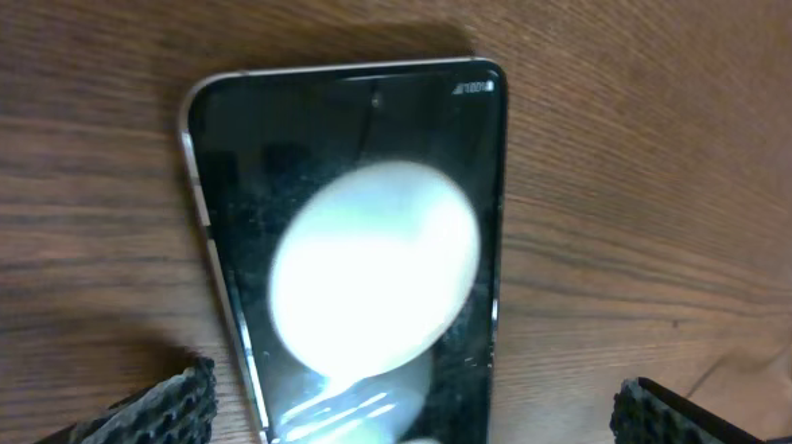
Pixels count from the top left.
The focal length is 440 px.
[request] What's the along-axis gap between the gripper tips and the phone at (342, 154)? Use centimeters. A rough figure will do.
[reply] 2 cm from the fingertips.
[request] How far should the fingers shift up or down, in the wrist frame, to be in line with the phone? Use centimeters. A rough figure will do.
[reply] Nudge it 5 cm up.
